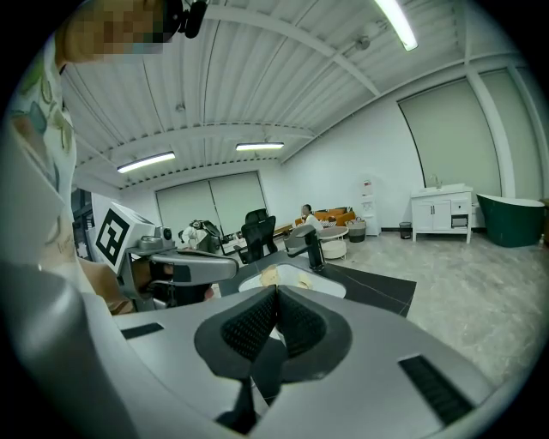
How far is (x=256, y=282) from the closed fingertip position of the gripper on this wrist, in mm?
580

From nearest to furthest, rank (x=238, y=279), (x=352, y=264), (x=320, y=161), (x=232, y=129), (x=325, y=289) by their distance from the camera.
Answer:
(x=325, y=289) < (x=238, y=279) < (x=352, y=264) < (x=232, y=129) < (x=320, y=161)

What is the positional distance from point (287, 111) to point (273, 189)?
2.84 meters

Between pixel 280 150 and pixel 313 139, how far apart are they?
4.258ft

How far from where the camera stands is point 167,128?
66.12 inches

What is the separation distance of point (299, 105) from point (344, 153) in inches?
64.04

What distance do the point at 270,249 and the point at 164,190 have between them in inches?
159.49

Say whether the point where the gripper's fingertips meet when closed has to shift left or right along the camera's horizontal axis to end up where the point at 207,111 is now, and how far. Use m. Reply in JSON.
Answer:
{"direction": "left", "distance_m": 1.177}

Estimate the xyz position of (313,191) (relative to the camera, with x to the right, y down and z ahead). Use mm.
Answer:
(1287, -1035, 4218)

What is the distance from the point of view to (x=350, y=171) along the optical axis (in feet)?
9.71

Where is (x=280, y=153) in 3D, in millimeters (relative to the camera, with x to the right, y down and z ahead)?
(215, -2613, 4558)

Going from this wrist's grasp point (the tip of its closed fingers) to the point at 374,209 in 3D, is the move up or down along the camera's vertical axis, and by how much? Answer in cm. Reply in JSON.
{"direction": "up", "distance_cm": 32.9}

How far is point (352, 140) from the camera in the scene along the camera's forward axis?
2638 mm

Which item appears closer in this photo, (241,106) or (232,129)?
(241,106)

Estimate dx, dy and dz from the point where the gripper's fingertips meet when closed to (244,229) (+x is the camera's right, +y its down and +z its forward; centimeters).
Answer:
(-39.6, 3.8, 155.2)

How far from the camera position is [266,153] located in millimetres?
4252

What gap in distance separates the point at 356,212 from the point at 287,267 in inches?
127.15

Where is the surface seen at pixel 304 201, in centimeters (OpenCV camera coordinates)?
(106.2, -78.4, 468.6)

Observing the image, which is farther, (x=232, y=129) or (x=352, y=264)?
(x=232, y=129)

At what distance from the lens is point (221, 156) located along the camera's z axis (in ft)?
11.72

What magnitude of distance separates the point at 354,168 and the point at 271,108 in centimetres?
237.9

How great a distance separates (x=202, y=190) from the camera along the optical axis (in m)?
3.94

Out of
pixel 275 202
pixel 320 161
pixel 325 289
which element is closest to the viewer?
pixel 325 289

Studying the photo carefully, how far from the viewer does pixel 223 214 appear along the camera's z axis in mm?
4258

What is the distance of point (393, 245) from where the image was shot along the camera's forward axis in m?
1.87

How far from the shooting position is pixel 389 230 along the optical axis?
2465mm

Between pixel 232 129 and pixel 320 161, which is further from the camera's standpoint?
pixel 320 161
